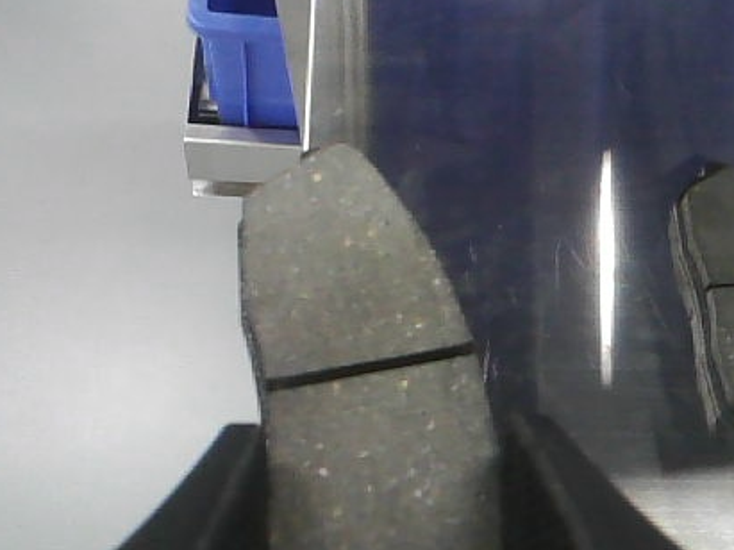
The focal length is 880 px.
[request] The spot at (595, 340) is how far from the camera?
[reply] Roughly 31.0 centimeters from the viewpoint.
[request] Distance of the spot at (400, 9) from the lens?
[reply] Around 38.6 centimeters.
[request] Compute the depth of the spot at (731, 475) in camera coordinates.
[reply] Around 28.6 centimeters.
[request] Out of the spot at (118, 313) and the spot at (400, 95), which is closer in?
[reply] The spot at (400, 95) is the nearer one.
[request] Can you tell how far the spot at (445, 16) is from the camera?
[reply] It's 38.3 centimeters away.
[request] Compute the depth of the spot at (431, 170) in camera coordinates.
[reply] Close to 34.6 centimeters.
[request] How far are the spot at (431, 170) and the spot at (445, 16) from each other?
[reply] It's about 8.1 centimeters.
